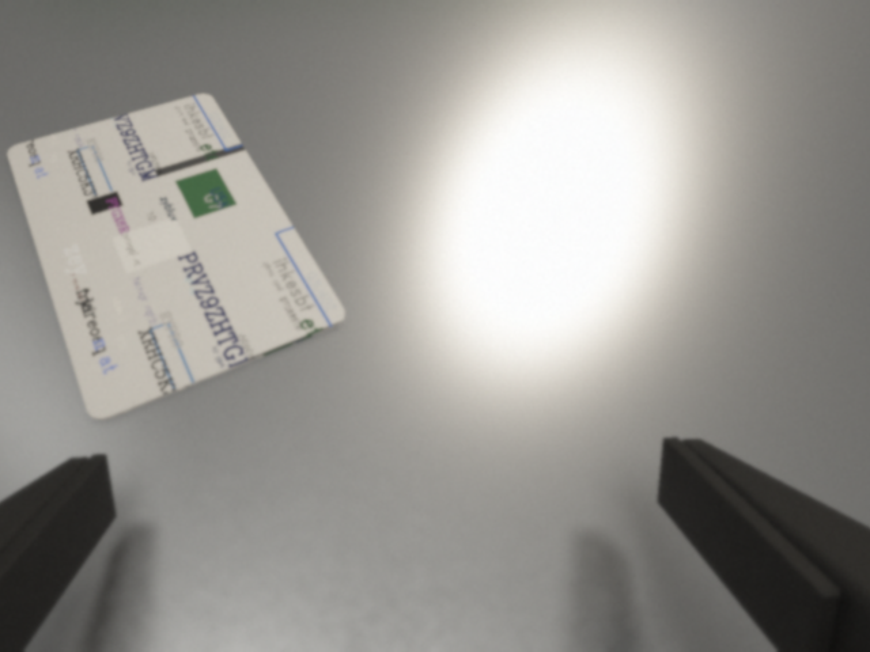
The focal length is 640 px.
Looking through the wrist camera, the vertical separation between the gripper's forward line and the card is 0.027 m up.
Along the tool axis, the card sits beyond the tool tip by 0.052 m.
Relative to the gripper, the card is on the left.
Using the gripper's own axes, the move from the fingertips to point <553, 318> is 0.037 m to the right, 0.014 m up and 0.043 m forward.
